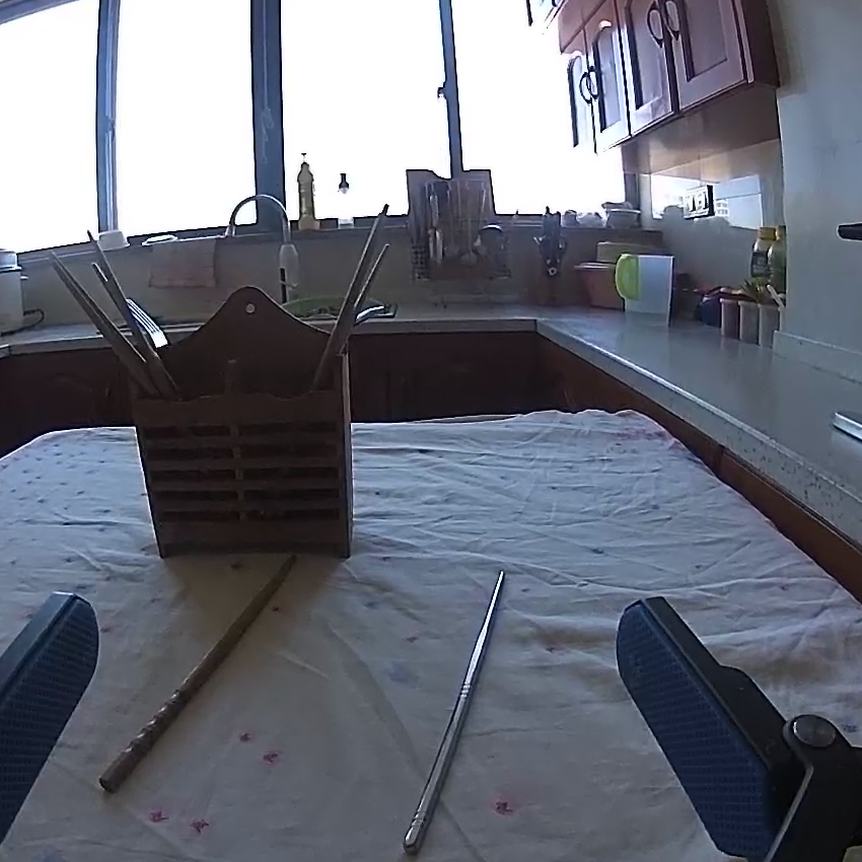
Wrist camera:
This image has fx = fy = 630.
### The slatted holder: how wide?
14.7 cm

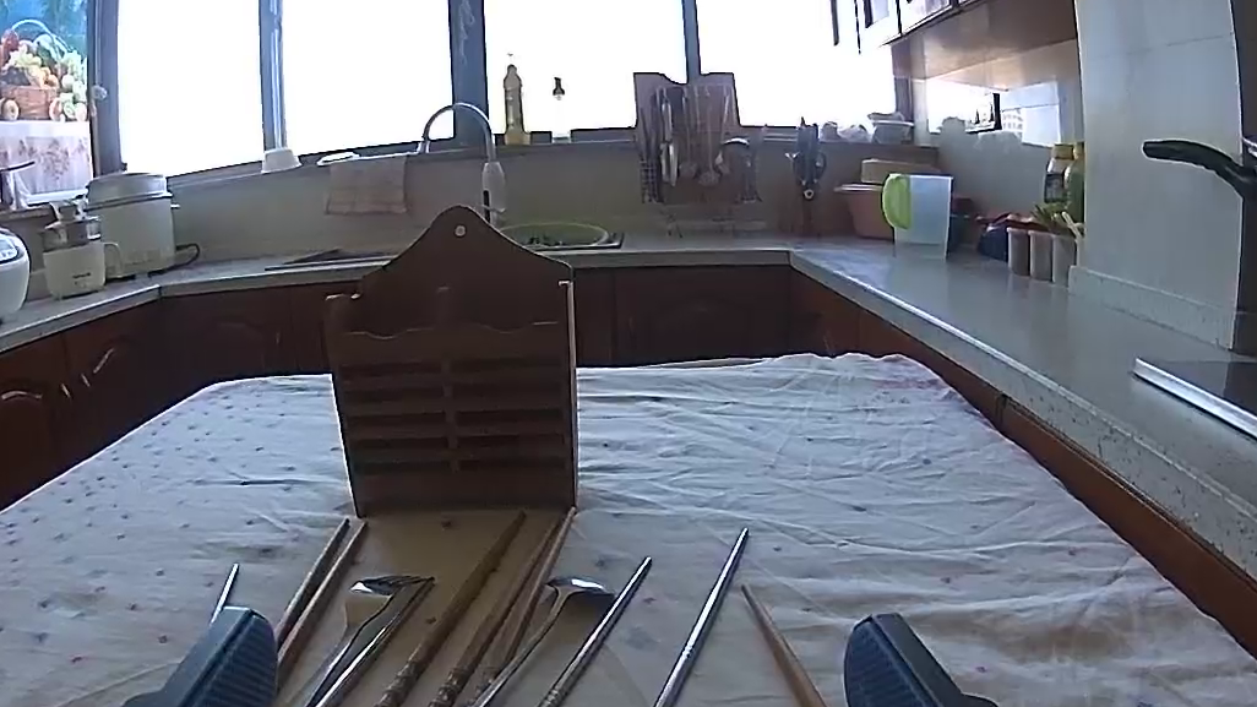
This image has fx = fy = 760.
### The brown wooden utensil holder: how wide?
14.8 cm

